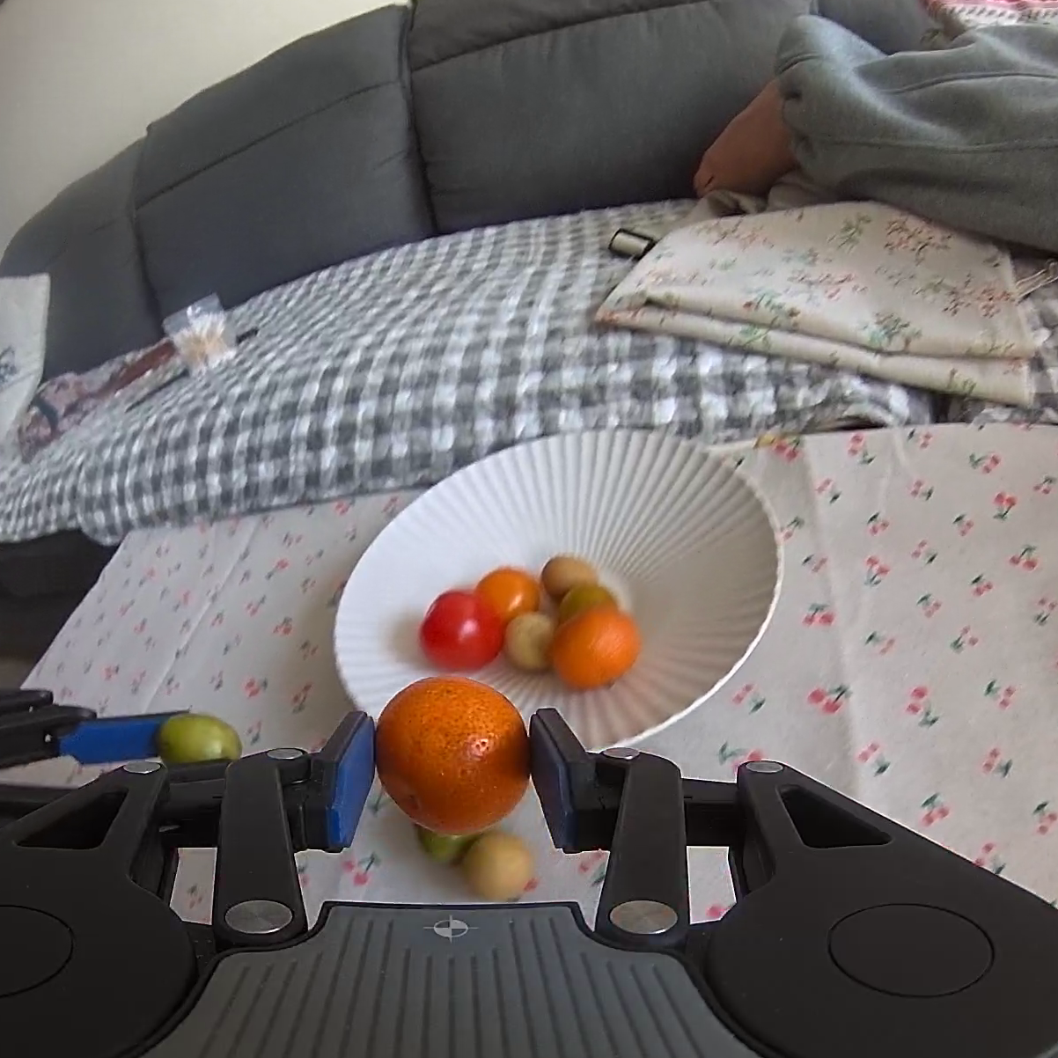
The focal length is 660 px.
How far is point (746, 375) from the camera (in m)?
0.370
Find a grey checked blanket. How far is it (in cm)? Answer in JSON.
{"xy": [385, 370], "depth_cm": 50.0}
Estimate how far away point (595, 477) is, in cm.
36.1
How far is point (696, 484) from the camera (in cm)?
31.8
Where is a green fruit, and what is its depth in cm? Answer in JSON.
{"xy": [189, 735], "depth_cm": 22.2}
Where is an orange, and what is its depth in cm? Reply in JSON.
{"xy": [449, 743], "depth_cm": 12.4}
